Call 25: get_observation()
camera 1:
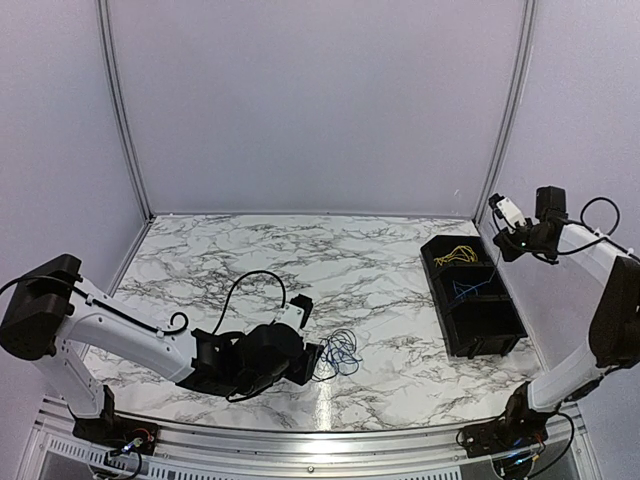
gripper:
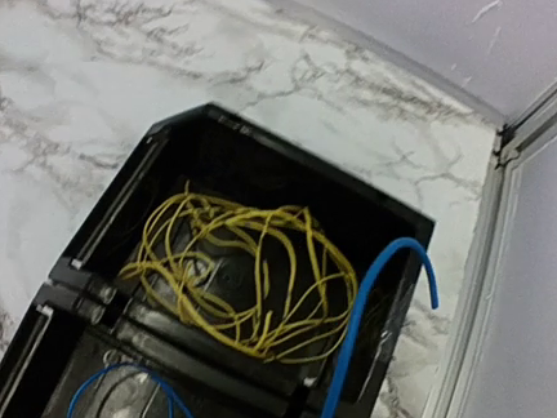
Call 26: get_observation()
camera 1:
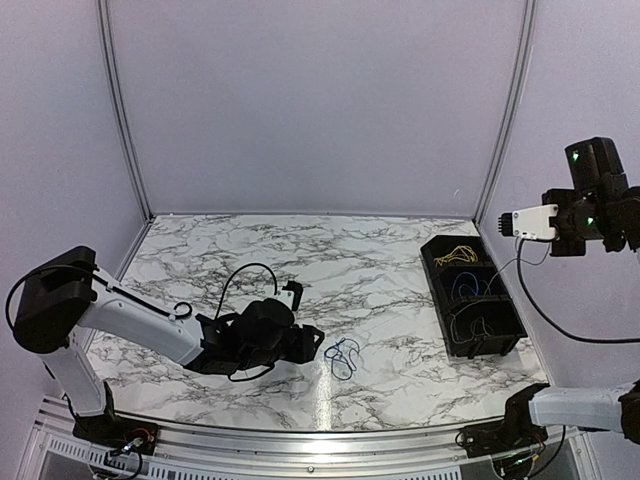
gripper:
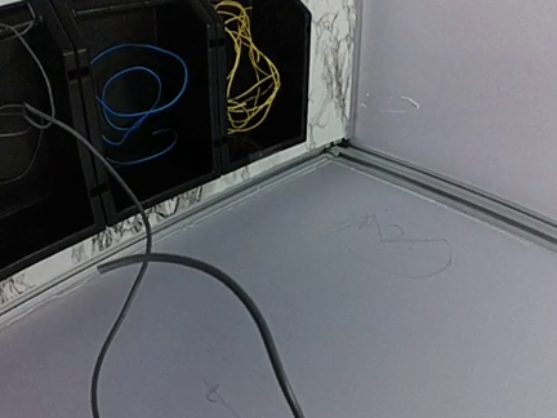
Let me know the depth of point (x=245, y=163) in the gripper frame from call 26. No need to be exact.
43 centimetres.
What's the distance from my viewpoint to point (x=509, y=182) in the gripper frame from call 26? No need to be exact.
56 centimetres.
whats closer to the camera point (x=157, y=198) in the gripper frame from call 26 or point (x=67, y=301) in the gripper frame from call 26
Point (x=157, y=198) in the gripper frame from call 26.
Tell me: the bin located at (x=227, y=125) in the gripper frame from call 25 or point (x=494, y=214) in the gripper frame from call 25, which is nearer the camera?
The bin located at (x=227, y=125) in the gripper frame from call 25.
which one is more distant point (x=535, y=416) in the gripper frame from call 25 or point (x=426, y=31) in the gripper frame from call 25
Point (x=426, y=31) in the gripper frame from call 25.
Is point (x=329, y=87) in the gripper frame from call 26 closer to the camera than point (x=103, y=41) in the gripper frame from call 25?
No.
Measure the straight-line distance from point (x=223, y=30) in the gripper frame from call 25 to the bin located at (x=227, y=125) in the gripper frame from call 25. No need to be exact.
18 centimetres.
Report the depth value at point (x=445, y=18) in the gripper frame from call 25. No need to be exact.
37 centimetres.
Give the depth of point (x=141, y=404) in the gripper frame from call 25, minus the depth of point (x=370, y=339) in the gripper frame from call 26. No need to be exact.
-17 centimetres.
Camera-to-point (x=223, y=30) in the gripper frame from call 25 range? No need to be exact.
37 centimetres.
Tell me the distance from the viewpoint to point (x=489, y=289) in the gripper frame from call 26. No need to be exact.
46 centimetres.
